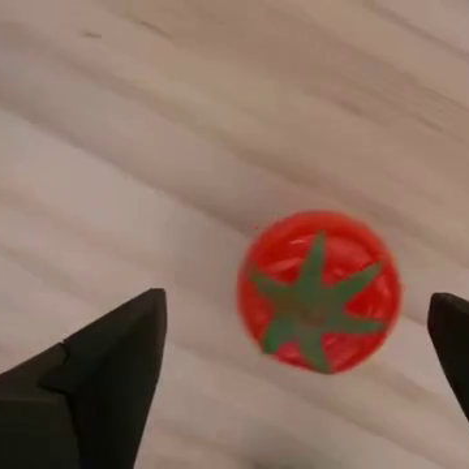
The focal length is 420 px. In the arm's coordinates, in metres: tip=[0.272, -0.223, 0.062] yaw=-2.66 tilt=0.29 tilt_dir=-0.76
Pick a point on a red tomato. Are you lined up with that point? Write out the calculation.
Red tomato: pixel (282, 245)
Spot straight below the gripper: (296, 294)
Offset right in the image: about -0.005 m
Offset up in the image: about 0.014 m
Image right, in the arm's axes = (cos(yaw), sin(yaw)) = (cos(-2.66), sin(-2.66)) = (-0.886, -0.463)
Image up, in the arm's axes = (-sin(yaw), cos(yaw)) = (0.463, -0.886)
Move = offset right * image right + offset up * image up = -0.005 * (-0.886, -0.463) + 0.014 * (0.463, -0.886) = (0.011, -0.010) m
Goal = tip + move = (0.272, -0.223) + (0.011, -0.010) = (0.283, -0.233) m
Distance to move = sqrt(0.011^2 + (-0.010)^2) = 0.015 m
Lined up (within 0.02 m)? 0.015 < 0.02, so yes
